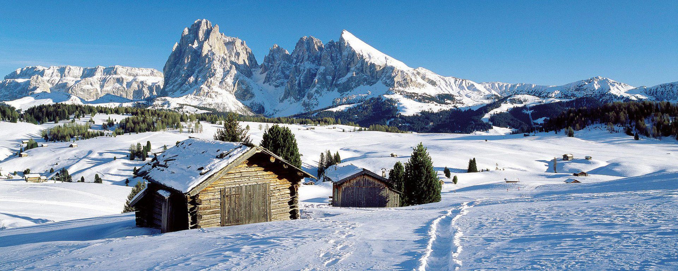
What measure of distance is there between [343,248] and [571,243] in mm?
5460

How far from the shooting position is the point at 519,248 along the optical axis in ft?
27.5

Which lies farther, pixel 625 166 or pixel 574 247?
pixel 625 166

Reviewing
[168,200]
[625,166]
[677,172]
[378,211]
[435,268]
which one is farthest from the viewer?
[625,166]

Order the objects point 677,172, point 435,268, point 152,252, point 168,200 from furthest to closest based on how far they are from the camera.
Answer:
point 677,172, point 168,200, point 152,252, point 435,268

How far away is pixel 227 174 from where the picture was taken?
18156 mm

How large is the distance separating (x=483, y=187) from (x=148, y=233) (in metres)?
49.9

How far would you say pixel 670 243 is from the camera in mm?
7398

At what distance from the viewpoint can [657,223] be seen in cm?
962

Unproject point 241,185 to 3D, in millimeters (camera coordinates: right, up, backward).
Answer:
(-4986, -2561, -18484)

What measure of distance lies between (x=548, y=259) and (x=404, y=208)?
16.8m

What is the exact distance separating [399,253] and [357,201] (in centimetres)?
2707

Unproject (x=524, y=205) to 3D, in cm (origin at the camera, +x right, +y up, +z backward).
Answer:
(913, -344, -1772)

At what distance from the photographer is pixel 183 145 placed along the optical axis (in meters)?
22.2

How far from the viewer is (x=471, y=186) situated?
209ft

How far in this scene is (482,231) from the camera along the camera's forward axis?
1120 cm

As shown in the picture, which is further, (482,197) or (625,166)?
(625,166)

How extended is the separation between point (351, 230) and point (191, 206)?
8425 mm

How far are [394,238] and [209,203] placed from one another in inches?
407

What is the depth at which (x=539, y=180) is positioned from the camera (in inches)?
2657

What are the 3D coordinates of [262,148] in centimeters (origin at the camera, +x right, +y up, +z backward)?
(-384, -65, -1820)

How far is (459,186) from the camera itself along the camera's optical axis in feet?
216

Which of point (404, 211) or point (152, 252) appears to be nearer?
point (152, 252)
